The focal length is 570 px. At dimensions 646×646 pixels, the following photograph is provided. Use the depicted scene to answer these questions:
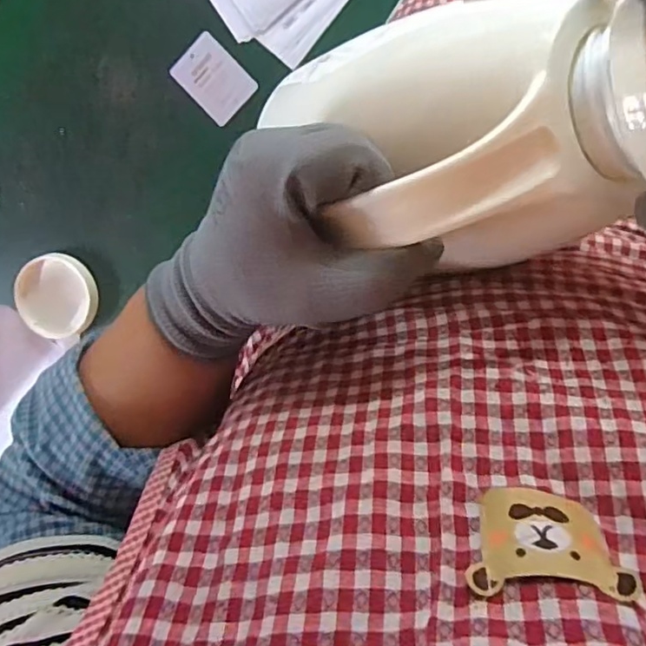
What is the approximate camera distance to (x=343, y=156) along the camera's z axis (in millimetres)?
203

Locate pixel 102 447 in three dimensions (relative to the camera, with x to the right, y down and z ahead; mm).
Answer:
(-109, 60, 284)

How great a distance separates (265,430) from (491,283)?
0.135m

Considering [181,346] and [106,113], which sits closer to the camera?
[181,346]

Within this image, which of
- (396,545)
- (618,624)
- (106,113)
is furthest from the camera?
(106,113)

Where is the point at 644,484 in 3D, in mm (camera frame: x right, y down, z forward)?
(104, 51, 190)

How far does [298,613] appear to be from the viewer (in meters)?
0.186

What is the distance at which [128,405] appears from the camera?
0.278 meters

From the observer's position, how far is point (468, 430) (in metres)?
0.220

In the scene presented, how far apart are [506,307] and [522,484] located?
90 mm

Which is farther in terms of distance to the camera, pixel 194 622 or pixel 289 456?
pixel 289 456

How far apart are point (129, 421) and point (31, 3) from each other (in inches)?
16.82

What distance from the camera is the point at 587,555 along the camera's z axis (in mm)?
176

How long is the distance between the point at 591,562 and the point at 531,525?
18 mm

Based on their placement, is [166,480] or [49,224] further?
[49,224]

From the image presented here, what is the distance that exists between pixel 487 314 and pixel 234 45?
1.169ft

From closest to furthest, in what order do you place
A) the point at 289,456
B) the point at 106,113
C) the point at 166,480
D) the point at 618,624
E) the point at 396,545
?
the point at 618,624 < the point at 396,545 < the point at 289,456 < the point at 166,480 < the point at 106,113

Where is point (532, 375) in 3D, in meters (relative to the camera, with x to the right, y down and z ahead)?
(0.083, 0.020, 0.230)

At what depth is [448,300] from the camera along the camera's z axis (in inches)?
11.12

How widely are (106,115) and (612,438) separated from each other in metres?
0.482

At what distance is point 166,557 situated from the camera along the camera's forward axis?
0.702 ft

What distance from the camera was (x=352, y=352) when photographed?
0.273 meters

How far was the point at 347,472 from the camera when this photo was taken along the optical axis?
0.708 ft
